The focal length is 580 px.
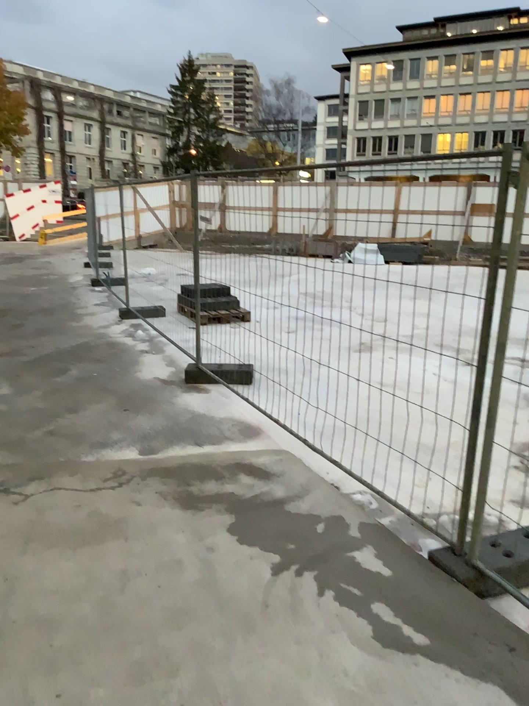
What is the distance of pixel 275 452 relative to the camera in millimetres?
4082

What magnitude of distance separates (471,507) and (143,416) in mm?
2849

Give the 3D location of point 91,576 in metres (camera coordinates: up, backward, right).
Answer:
(-1.03, -2.62, -0.77)

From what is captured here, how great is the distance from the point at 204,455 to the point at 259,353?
963 mm

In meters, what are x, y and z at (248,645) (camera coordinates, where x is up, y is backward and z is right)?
(-1.12, -2.19, -0.06)

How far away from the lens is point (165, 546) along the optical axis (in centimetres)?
288

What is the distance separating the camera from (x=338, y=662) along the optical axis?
2.10 metres

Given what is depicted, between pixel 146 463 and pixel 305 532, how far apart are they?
1317 millimetres

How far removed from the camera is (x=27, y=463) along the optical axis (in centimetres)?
388

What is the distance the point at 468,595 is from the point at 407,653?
0.49m

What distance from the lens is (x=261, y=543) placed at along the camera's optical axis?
2932 millimetres

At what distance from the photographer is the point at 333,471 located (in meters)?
3.76

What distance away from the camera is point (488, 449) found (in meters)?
2.57

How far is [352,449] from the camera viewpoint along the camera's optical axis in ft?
11.7

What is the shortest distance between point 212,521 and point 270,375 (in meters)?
1.52

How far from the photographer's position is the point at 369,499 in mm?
3459

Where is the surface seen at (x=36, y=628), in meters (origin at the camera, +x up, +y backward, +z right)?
(-1.09, -2.26, -0.88)

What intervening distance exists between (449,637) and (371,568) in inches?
20.5
